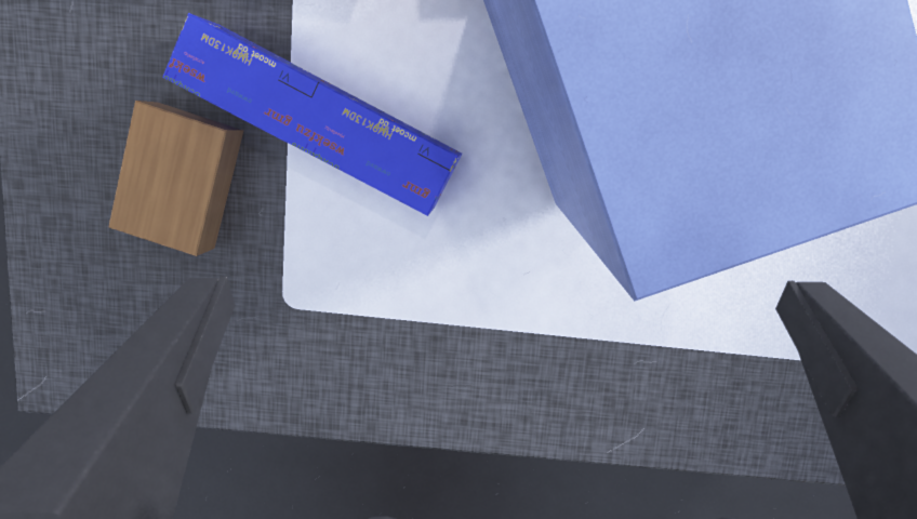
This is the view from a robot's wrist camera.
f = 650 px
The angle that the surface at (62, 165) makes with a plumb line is 90°.
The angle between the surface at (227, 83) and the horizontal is 0°.
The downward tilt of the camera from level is 78°.
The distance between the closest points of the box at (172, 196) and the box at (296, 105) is 1.1 centimeters.
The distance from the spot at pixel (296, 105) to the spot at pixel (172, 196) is 8.9 centimeters.
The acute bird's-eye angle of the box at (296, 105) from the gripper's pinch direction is 27°.
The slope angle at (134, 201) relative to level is 0°.
